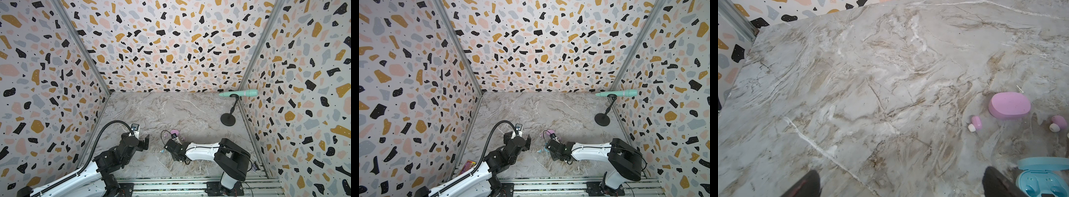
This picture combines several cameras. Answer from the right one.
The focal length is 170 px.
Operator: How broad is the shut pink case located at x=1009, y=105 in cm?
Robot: 4.2 cm
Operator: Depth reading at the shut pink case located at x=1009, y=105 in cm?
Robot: 27.0 cm
